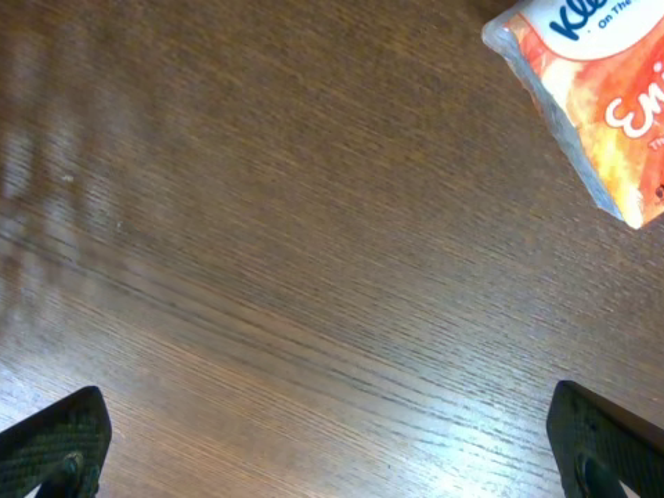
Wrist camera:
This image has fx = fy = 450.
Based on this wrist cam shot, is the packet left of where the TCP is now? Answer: No
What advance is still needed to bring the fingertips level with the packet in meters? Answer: 0.054 metres
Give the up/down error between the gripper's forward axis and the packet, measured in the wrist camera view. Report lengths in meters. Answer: Up: 0.062 metres
